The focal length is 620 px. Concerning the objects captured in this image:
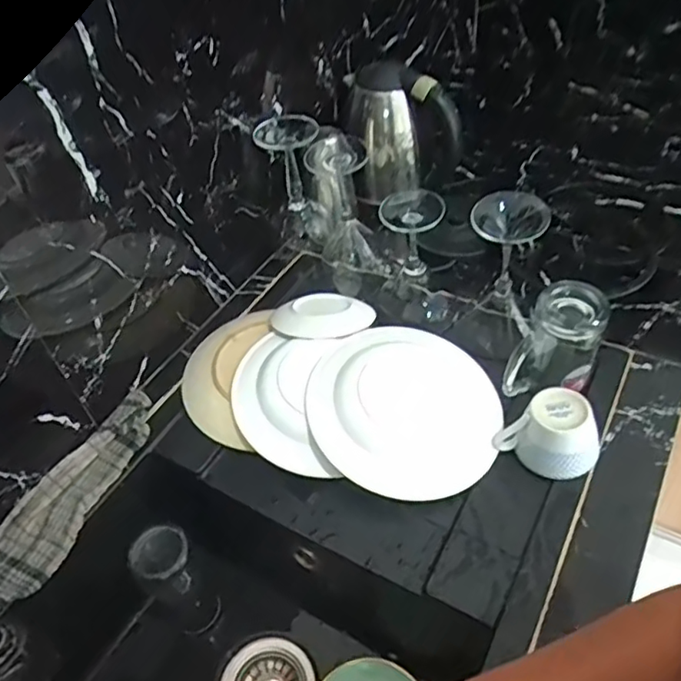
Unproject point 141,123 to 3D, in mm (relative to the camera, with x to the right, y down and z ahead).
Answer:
(-217, -237, 673)

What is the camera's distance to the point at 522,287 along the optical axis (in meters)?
0.813

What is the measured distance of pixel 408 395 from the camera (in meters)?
0.705

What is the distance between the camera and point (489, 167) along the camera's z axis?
3.840 feet

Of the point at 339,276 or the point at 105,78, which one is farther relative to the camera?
the point at 339,276

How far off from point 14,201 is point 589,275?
0.954m

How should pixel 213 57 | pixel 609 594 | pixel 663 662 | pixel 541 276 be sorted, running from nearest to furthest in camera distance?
pixel 663 662 → pixel 609 594 → pixel 213 57 → pixel 541 276

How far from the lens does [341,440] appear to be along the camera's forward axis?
66.3 cm

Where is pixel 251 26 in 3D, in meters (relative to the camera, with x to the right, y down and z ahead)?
(-0.114, -0.402, 0.788)

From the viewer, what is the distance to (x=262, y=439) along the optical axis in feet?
2.306

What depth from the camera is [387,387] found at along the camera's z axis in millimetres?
707

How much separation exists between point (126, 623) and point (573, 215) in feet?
2.839

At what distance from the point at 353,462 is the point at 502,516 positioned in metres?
0.162

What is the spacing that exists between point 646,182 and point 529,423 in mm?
608

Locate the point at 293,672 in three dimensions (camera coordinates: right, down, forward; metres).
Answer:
(-0.056, 0.398, 0.739)

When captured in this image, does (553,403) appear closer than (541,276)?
Yes

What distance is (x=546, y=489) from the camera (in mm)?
662

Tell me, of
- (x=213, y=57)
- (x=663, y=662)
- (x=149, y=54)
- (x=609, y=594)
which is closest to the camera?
(x=663, y=662)

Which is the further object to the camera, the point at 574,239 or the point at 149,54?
the point at 574,239

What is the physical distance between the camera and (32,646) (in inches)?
17.87

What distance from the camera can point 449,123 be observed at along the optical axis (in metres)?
0.943

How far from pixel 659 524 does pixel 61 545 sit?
3.920 feet

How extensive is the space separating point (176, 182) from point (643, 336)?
619 millimetres
